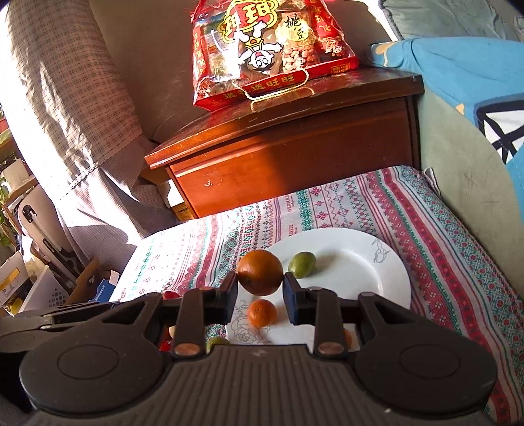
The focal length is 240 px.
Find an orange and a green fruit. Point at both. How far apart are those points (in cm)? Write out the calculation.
Orange: pixel (259, 271), depth: about 13.9 cm
Green fruit: pixel (303, 262), depth: about 27.1 cm
Gap across the image: about 5.3 cm
Depth gap = 27.1 - 13.9 = 13.2 cm
Total distance = sqrt(gap across the image^2 + depth gap^2) = sqrt(5.3^2 + 13.2^2) = 14.2 cm
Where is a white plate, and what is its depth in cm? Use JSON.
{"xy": [355, 262], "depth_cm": 26.8}
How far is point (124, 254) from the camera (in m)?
0.630
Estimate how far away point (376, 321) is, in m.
0.065
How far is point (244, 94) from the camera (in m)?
0.532
